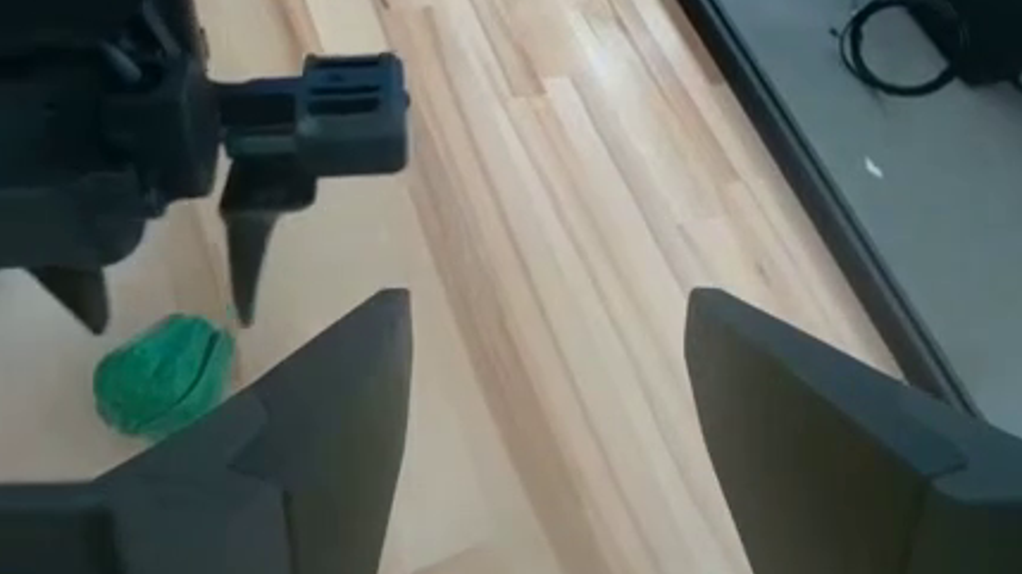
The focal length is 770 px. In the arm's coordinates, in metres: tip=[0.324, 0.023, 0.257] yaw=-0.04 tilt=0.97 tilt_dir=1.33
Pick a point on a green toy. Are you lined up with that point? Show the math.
Green toy: at (163, 377)
Spot straight below the gripper: (332, 559)
Error right in the image ≈ -0.080 m
Error up in the image ≈ 0.060 m
Image right, in the arm's axes = (cos(yaw), sin(yaw)) = (cos(-0.04), sin(-0.04)) = (0.999, -0.040)
Image up, in the arm's axes = (-sin(yaw), cos(yaw)) = (0.040, 0.999)
Move = error right × image right + error up × image up = -0.080 × (0.999, -0.040) + 0.060 × (0.040, 0.999) = (-0.078, 0.063) m
Target = tip + move = (0.324, 0.023) + (-0.078, 0.063) = (0.246, 0.086) m
Length of the move = √((-0.078)² + 0.063²) = 0.100 m
Lined up (within 0.02 m)? 0.100 ≥ 0.02, so no
